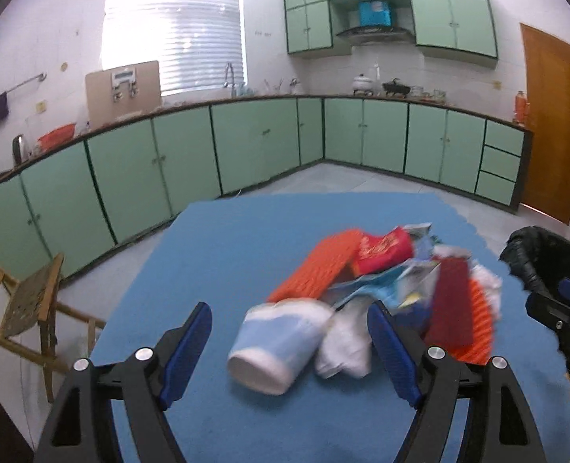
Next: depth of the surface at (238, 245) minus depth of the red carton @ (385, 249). 0.092 m.
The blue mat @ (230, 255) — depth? 0.340 m.
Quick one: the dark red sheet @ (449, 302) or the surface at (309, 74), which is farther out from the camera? The surface at (309, 74).
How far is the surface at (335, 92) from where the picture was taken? 2.544 m.
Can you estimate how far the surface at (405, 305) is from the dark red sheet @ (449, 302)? 0.062 m.
